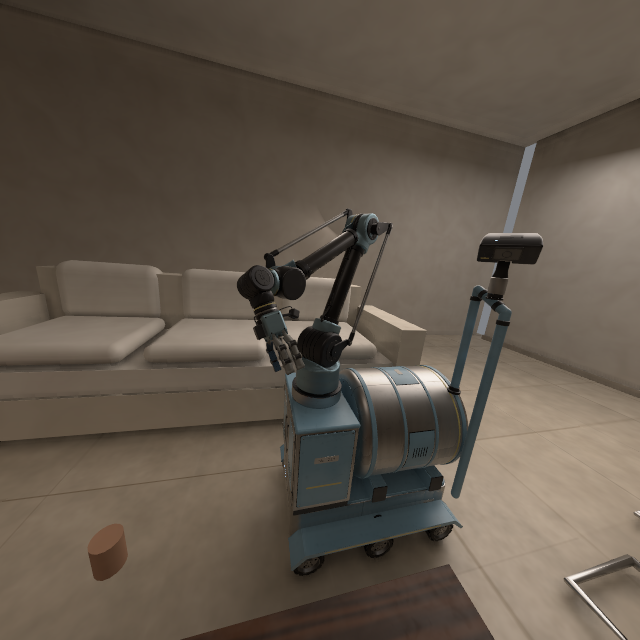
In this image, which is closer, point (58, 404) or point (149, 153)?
point (58, 404)

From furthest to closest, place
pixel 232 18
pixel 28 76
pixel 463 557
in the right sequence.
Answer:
pixel 28 76 → pixel 232 18 → pixel 463 557

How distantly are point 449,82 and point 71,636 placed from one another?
4631 mm

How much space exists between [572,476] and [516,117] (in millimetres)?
4138

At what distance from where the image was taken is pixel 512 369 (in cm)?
298.8

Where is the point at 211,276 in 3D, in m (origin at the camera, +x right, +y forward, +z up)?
(-0.925, 1.973, 0.371)

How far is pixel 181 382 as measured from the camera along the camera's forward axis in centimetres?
139.8

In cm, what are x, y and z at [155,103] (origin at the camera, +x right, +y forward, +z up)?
(-183.4, 258.1, 241.3)

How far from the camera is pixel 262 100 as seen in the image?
9.175 feet

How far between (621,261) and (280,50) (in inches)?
174.81

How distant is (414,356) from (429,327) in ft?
9.327

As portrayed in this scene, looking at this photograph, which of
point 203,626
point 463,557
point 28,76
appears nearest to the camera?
point 203,626

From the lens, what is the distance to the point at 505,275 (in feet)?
2.476

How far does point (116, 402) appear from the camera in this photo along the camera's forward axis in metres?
1.322

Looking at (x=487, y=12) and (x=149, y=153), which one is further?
(x=149, y=153)

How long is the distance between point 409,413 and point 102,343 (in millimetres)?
1671

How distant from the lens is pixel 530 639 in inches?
29.79

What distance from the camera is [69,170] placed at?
2.560m

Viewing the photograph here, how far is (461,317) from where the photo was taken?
4.335 metres

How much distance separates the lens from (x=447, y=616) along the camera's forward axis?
49.8 cm

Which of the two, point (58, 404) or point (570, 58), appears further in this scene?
point (570, 58)

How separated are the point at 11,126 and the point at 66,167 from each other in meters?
0.512

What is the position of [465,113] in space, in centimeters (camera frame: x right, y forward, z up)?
(193.5, 307.9, 274.6)
